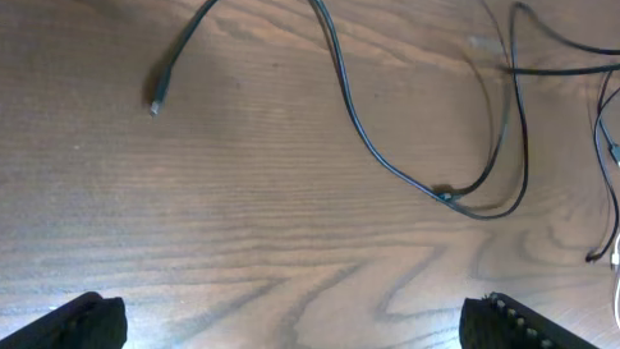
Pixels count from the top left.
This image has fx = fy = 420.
Prompt: Say whether point (x=514, y=22) sits closer to the lens than point (x=36, y=19) does. Reply YES or NO.
Response: NO

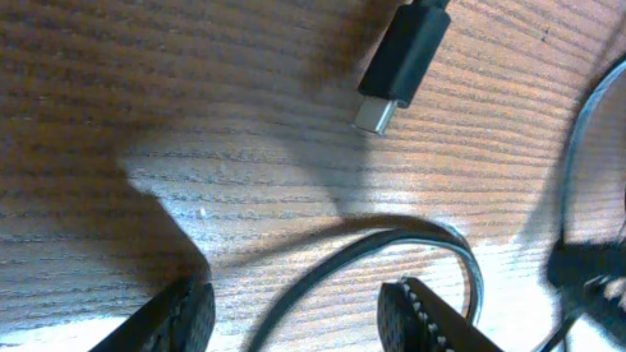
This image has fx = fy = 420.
Prompt: Say whether point (x=61, y=246) sits closer to the lens than point (x=519, y=189) does. Reply YES or NO.
Response: YES

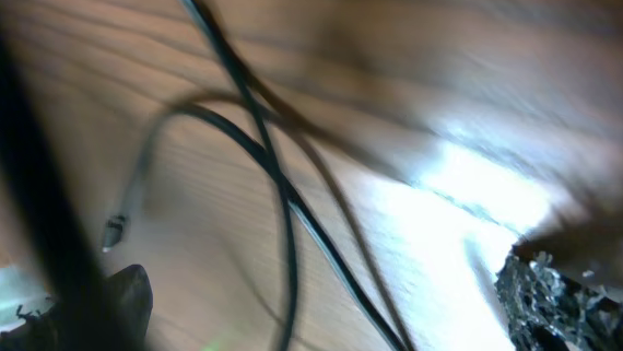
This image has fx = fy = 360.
Prompt: Say whether point (x=525, y=202) sits closer to the lens than point (x=347, y=306) does. Reply YES or NO.
Response: YES

